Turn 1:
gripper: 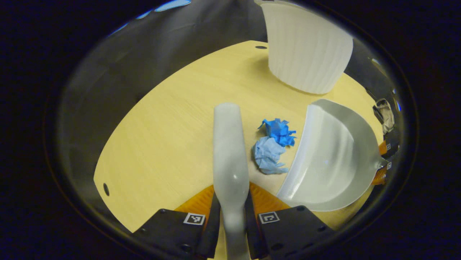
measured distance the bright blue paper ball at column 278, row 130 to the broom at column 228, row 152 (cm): 8.8
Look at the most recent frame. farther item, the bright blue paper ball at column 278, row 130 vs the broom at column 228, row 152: bright blue paper ball
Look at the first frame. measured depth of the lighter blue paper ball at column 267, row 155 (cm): 15.2
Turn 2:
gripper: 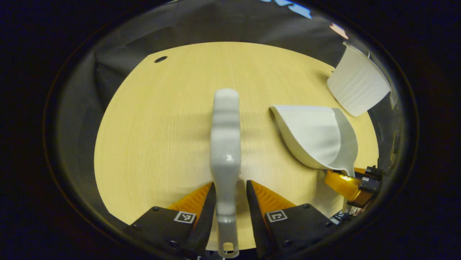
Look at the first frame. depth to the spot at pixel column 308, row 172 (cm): 14.8
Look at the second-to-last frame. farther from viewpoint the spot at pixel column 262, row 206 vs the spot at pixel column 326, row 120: spot at pixel column 326, row 120
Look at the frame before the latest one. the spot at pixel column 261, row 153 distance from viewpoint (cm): 15.5
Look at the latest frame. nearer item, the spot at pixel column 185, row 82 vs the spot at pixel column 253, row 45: spot at pixel column 185, row 82
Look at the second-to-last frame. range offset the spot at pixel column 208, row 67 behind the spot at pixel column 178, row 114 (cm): 9.0
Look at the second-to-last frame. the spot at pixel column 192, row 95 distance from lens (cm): 26.6
